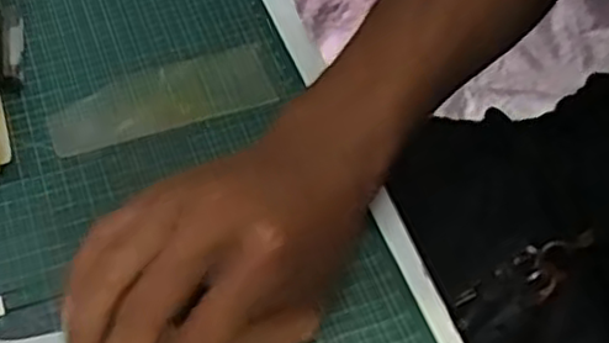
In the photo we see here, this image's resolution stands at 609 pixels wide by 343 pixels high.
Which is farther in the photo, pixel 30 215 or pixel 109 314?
pixel 30 215

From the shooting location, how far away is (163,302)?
0.973ft

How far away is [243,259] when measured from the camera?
0.293 meters

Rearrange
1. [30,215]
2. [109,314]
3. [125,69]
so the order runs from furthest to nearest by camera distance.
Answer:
[125,69] > [30,215] > [109,314]

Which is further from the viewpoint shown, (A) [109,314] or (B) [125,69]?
(B) [125,69]

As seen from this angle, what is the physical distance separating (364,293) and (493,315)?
0.153 m

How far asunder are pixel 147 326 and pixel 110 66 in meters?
0.178

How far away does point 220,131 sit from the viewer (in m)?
0.412

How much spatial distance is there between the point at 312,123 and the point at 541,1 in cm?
17.2

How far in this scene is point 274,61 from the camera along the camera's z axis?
1.455 feet

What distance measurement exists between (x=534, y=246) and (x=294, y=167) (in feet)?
0.719

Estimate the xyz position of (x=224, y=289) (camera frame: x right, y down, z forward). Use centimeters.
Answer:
(-3.0, 4.3, 29.3)

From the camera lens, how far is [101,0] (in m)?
0.448

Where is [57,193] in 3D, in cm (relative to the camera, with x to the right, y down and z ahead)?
(-12.2, 1.1, 38.0)

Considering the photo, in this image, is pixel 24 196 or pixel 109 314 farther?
pixel 24 196

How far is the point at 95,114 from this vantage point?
40.6 centimetres

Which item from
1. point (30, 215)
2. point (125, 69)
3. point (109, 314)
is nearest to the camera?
point (109, 314)

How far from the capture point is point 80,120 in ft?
1.321

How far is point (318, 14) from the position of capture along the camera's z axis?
131.3 cm

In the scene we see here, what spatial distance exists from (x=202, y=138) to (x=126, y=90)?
51 mm

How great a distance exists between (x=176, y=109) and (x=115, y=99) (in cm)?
3.4

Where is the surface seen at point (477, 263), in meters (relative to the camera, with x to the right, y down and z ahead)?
(0.101, 0.054, 0.504)

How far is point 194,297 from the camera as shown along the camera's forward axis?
30.0 cm
